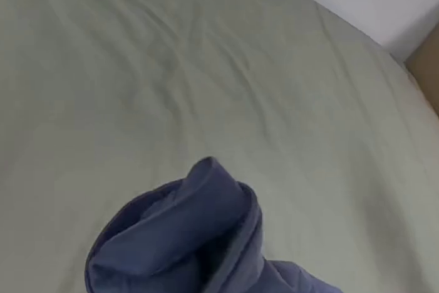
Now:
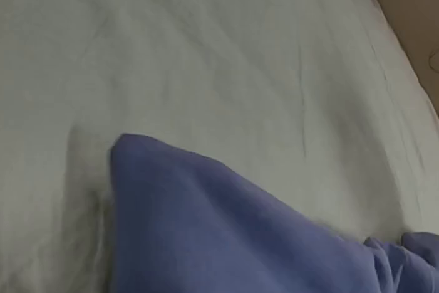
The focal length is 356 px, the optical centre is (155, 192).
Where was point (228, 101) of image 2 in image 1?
[322, 244]
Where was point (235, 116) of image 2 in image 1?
[326, 253]
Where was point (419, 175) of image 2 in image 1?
out of view
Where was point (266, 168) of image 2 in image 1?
[345, 282]
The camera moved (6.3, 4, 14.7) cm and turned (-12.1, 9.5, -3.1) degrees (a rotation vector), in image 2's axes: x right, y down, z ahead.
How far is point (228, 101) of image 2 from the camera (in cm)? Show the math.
In image 1: (322, 244)
Lens distortion: too large to triangulate
Depth by eye ≈ 20.1 cm
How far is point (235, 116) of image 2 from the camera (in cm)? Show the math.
In image 1: (326, 253)
Lens distortion: too large to triangulate
Depth by eye ≈ 19.9 cm
